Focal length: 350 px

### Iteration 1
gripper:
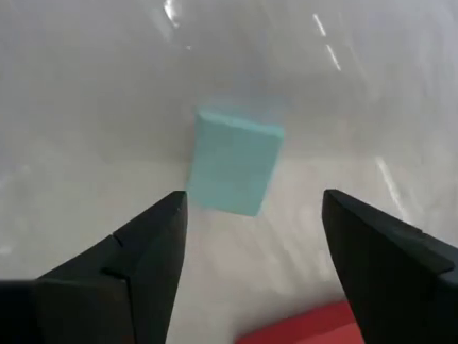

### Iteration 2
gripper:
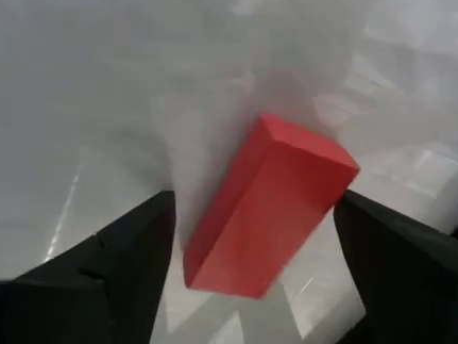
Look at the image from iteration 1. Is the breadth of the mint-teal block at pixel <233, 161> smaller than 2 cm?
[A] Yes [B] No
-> [B]
